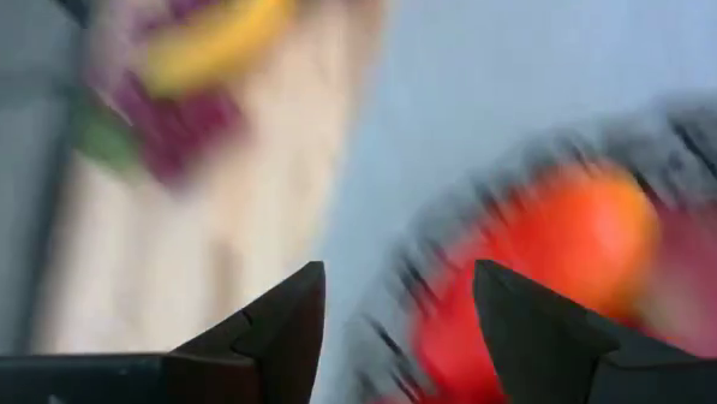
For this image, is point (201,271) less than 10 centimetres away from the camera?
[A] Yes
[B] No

[B]

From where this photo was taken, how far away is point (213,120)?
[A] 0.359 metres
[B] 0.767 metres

[A]

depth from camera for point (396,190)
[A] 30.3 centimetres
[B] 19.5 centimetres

[A]

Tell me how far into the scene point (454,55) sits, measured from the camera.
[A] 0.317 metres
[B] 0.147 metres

[A]

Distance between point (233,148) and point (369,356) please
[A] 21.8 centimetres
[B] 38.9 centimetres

[A]

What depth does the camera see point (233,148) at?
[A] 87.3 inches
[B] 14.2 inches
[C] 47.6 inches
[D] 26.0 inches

[B]

